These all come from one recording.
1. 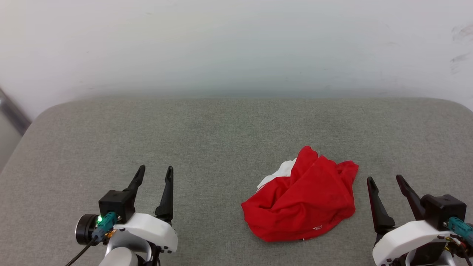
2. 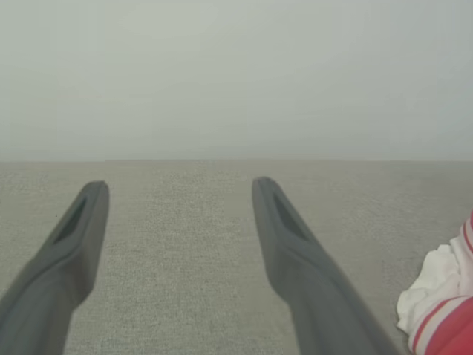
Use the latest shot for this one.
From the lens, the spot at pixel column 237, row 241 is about 0.326 m away.
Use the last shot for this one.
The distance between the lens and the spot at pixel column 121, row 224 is 0.328 m.
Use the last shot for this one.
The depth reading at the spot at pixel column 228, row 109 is 0.620 m.
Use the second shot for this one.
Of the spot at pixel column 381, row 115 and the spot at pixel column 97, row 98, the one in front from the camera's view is the spot at pixel column 97, row 98.
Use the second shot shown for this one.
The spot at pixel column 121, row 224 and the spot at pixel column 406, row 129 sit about 0.592 m from each other.
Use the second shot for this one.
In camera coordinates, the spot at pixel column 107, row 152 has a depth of 0.611 m.
